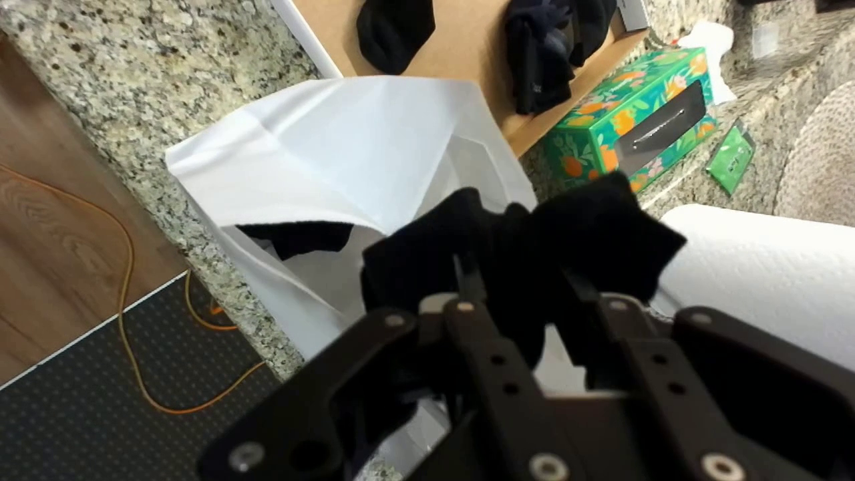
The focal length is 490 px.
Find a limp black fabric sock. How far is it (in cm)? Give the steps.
Location: (396, 25)
Edge pixels: (358, 37), (428, 37)
Apparent span = 428 - 358 = 70 px
Real span ≈ 7.7 cm
Depth = focal length · real span / apparent span = 490 · 7.7 / 70 = 53.9 cm
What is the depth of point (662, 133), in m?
0.624
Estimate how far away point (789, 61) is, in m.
0.784
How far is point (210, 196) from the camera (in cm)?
20.8
